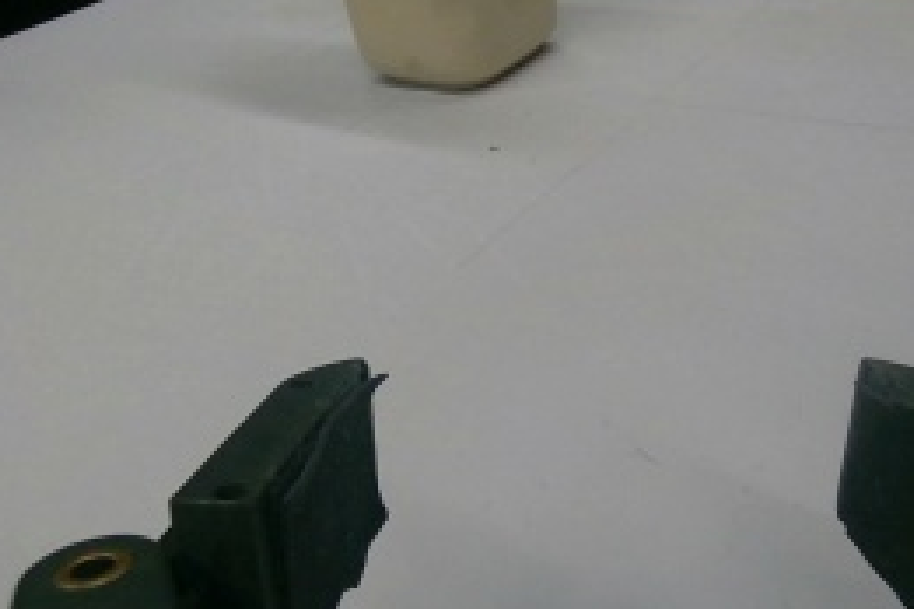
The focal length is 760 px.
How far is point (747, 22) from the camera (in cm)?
37.0
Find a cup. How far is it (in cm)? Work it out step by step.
Position in the image: (446, 26)
Opposite edges: (355, 31), (555, 31)
Size in pixels = 555 - 355 = 200 px
Physical size ≈ 9.3 cm
Depth = focal length * physical size / size in pixels = 760 * 9.3 / 200 = 35.3 cm
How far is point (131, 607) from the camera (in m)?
0.062
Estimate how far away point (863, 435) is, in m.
0.095
